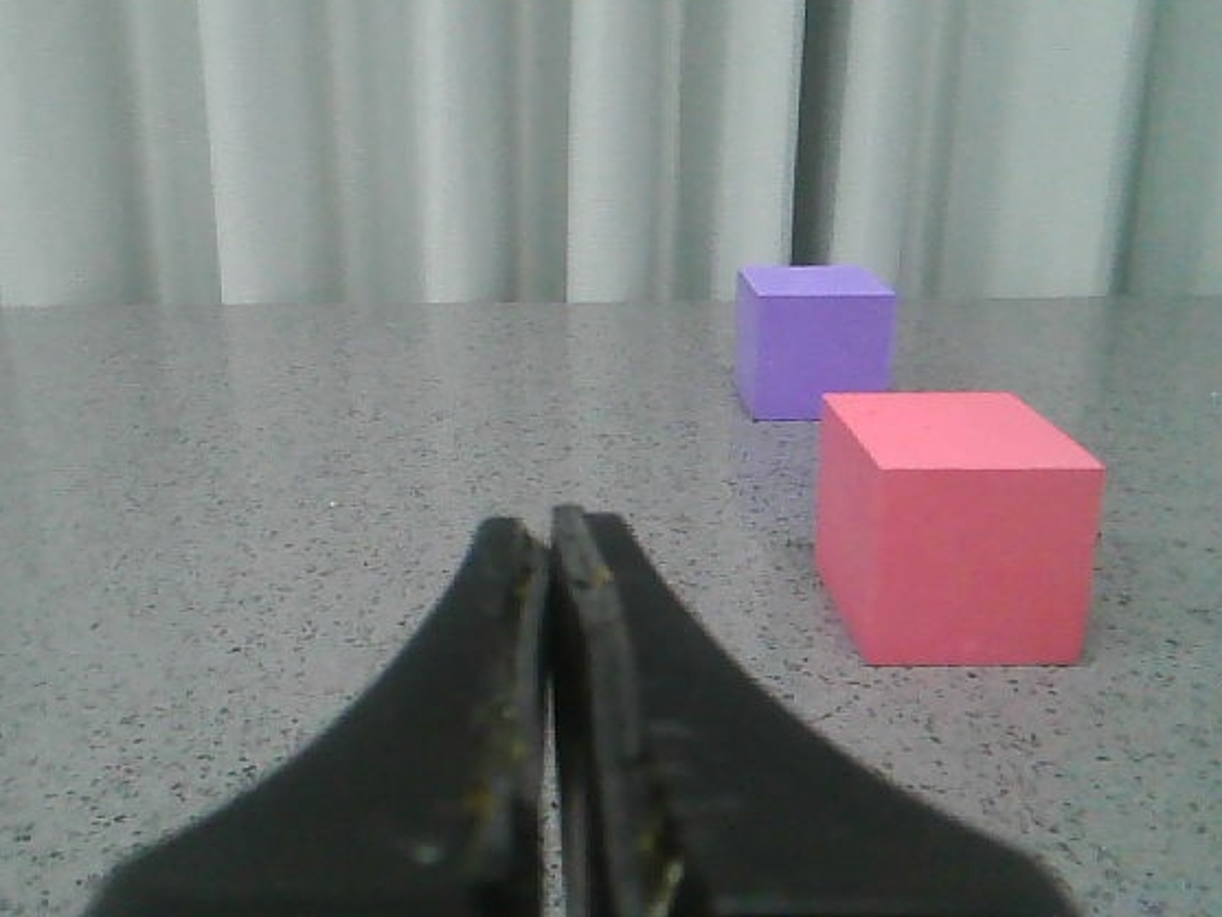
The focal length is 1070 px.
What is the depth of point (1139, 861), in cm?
23.5
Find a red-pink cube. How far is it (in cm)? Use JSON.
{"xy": [955, 523], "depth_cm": 29.4}
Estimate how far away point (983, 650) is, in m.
0.305
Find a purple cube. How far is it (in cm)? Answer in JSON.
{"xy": [812, 338], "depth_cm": 48.4}
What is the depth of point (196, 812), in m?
0.252
